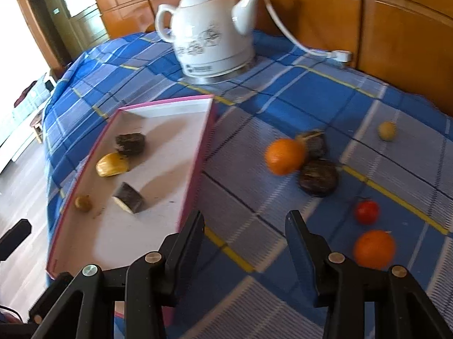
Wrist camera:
[request] To grasp the dark round fruit at x=319, y=175, what opening width is needed? (in cm) Tell me briefly.
[reply] The real width of the dark round fruit at x=319, y=175 is roughly 4.2 cm.
[request] I'm about to grab the round orange fruit at x=285, y=154. How wide is it? (in cm) Tell me briefly.
[reply] The real width of the round orange fruit at x=285, y=154 is roughly 4.5 cm.
[request] Could you estimate how far the small red fruit at x=367, y=209 is from the camera? (in cm) Tell me briefly.
[reply] The depth of the small red fruit at x=367, y=209 is 18.9 cm.
